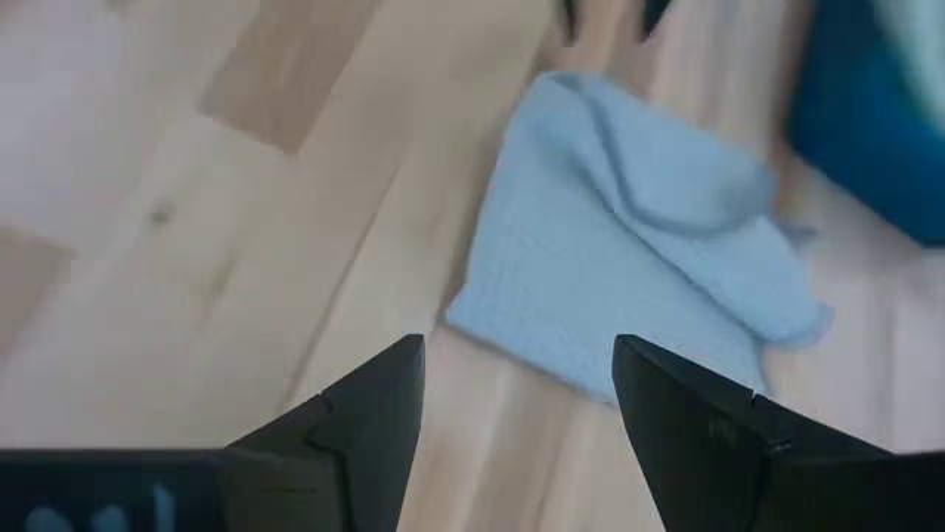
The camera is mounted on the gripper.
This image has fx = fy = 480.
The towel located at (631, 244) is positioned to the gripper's right.
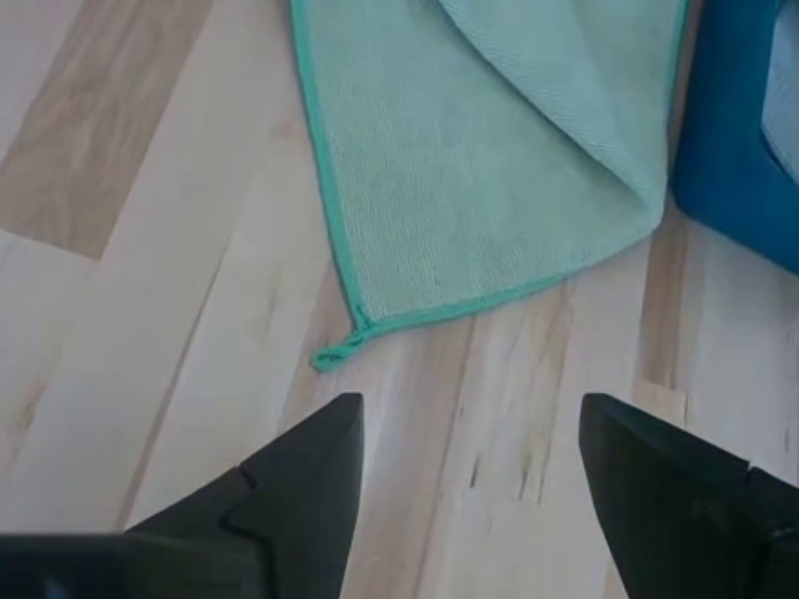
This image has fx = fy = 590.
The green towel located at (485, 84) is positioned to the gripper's right.
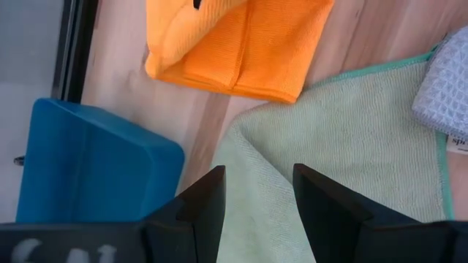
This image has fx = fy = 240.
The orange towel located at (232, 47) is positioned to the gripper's left.
